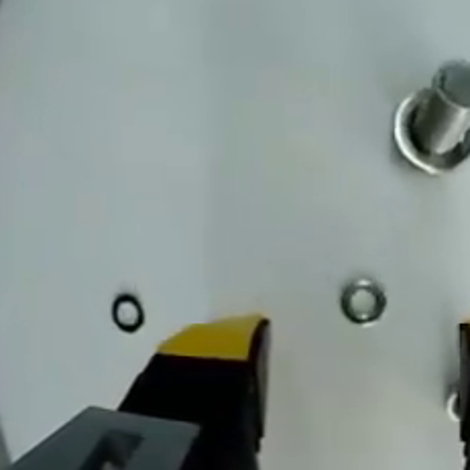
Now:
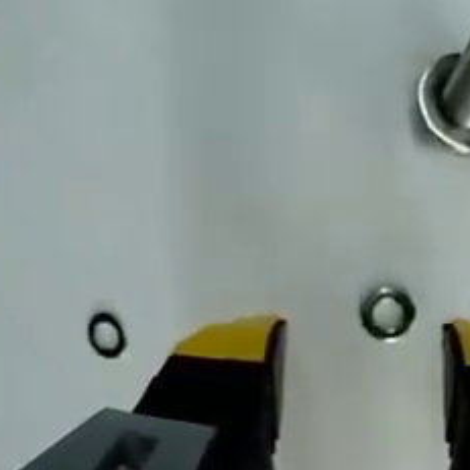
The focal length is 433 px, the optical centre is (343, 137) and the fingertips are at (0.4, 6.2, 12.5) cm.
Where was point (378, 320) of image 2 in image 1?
[354, 307]
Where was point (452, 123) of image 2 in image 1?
[421, 148]
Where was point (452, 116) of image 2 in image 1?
[421, 143]
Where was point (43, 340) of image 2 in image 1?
[71, 317]
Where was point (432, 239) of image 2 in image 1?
[404, 245]
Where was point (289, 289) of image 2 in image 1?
[282, 282]
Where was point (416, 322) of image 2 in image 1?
[387, 310]
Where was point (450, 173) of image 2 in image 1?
[420, 190]
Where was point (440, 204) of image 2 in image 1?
[411, 216]
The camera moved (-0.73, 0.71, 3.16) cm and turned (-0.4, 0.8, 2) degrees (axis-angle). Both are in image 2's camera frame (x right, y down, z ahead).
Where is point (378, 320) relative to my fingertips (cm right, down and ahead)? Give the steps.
In image 1: (354, 307)
Lens distortion: significant, but it mostly cancels in the depth
Corrected for the turn = (354, 307) rotated by (0.4, -0.8, -2) degrees = (354, 303)
Shift in x = 354 - 378 = -24 px
Pixels from centre = 354 - 343 = 11 px
Depth = (focal length * move right - pixels from centre * move ahead) / shift = (433 * (-0.73) - 11 * 3.16) / (-24) = (-316.09 - 34.76) / (-24) = -350.85 / (-24) = 14.6 cm
Right of the camera ≈ 1.2 cm
Down from the camera ≈ 6.6 cm
From the fingertips = (right, down, depth) - fingertips = (1.2, 6.6, 14.6) - (0.4, 6.2, 12.5) = (0.8, 0.4, 2.1) cm
If I closed now, would that point be between the fingertips? no
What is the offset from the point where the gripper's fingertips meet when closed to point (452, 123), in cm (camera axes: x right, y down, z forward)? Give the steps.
In image 1: (421, 148)
Lens distortion: small
Corrected for the turn = (421, 148) rotated by (0.4, -0.8, -2) degrees = (415, 142)
Shift in x = 415 - 452 = -37 px
Pixels from centre = 415 - 343 = 72 px
Depth = (focal length * move right - pixels from centre * move ahead) / shift = (433 * (-0.73) - 72 * 3.16) / (-37) = (-316.09 - 227.52) / (-37) = -543.61 / (-37) = 14.7 cm
Right of the camera = (x - centre x) * depth / focal length = (452 - 343) * 14.7 / 433 = 3.7 cm
Down from the camera = (y - centre y) * depth / focal length = (123 - 137) * 14.7 / 433 = -0.5 cm
From the fingertips = (right, down, depth) - fingertips = (3.7, -0.5, 14.7) - (0.4, 6.2, 12.5) = (3.3, -6.7, 2.2) cm
If I closed now, would that point be between the fingertips? no
